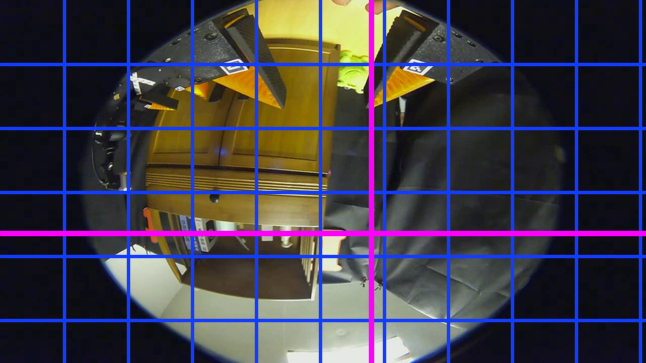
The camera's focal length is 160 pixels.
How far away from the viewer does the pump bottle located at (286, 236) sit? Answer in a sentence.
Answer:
The camera is 24.7 inches from the pump bottle located at (286, 236).
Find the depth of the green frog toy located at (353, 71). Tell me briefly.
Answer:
Maybe 18.7 inches.
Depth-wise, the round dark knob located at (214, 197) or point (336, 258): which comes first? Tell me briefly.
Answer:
The round dark knob located at (214, 197), it seems.
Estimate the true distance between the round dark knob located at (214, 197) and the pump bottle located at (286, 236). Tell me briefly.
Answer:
15.4 inches
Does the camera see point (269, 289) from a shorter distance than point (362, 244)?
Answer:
Yes
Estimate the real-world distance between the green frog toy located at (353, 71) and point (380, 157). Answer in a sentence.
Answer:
I get 18.5 inches.
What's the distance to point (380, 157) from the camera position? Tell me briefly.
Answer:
Maybe 29.6 inches.
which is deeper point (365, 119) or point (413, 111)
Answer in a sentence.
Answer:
Point (365, 119) is further.
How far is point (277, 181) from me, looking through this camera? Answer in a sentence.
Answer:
I'd estimate 14.4 inches.
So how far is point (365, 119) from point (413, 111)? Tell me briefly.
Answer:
Around 10.6 inches.
